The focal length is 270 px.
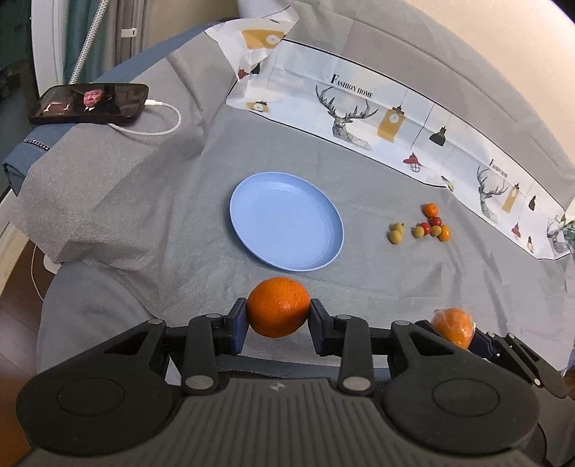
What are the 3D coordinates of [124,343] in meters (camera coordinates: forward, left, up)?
(0.075, 0.053, -0.035)

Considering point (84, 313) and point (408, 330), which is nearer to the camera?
point (408, 330)

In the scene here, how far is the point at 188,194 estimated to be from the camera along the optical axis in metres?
0.418

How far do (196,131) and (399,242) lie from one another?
1.425 ft

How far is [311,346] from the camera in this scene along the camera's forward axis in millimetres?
355

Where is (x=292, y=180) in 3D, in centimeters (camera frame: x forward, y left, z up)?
(48.5, -2.1, 10.9)

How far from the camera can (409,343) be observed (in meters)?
0.078

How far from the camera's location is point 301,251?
0.423 metres

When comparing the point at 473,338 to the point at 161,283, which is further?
the point at 161,283

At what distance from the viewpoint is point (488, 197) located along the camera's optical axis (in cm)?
76.6

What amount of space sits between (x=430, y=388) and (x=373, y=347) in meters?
0.042

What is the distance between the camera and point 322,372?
340mm

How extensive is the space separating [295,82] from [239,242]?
1.709 feet

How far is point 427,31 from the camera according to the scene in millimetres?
483

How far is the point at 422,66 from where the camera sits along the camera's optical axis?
0.556 meters

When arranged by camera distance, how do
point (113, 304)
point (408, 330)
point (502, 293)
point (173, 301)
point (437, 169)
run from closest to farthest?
point (408, 330)
point (113, 304)
point (173, 301)
point (502, 293)
point (437, 169)

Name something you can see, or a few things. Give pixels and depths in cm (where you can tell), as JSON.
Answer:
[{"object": "empty blue plate", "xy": [288, 220], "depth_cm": 44.7}, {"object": "phone", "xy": [90, 102], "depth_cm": 23.0}, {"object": "white charging cable", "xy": [153, 103]}, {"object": "wrapped orange", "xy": [453, 324], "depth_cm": 15.5}, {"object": "printed paper sheet", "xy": [377, 111], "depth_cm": 68.2}]

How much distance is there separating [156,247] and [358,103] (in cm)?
66.4
